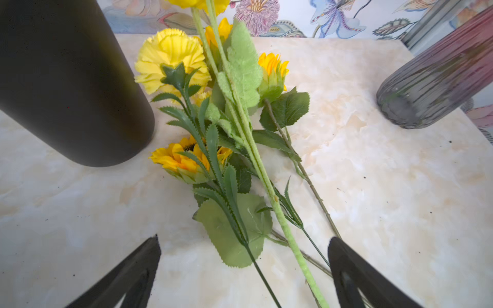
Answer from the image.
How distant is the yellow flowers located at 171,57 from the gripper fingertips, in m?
Something like 0.152 meters.
